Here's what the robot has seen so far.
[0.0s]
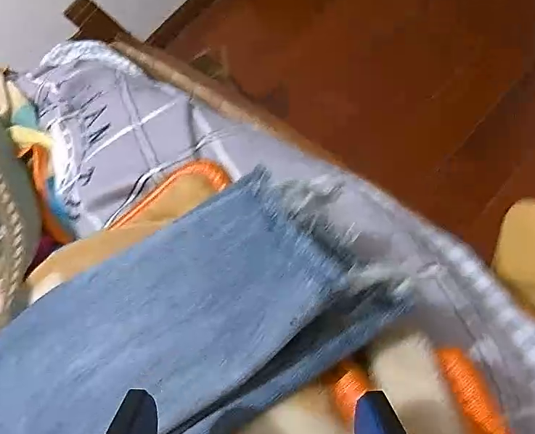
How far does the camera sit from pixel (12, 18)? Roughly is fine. Close to 1247 millimeters.
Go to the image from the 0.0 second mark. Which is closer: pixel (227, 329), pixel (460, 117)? Pixel (227, 329) is closer.
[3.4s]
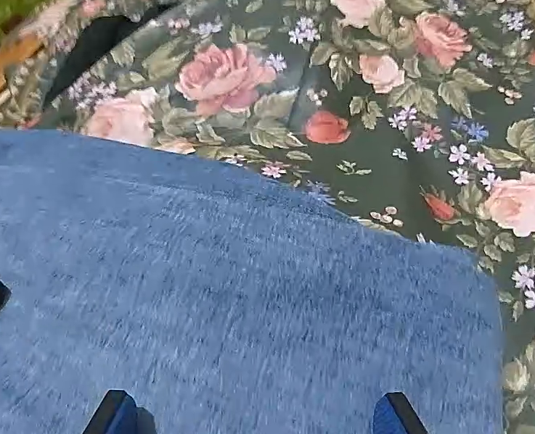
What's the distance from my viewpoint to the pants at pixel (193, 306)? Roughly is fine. Somewhere near 137 millimeters.
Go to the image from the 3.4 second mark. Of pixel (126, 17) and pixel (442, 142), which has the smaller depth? pixel (442, 142)
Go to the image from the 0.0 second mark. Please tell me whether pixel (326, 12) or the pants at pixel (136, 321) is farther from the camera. Pixel (326, 12) is deeper.
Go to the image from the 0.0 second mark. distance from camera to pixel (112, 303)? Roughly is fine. It's about 204 millimeters away.
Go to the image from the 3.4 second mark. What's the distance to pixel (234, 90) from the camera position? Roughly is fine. It's about 292 millimeters away.
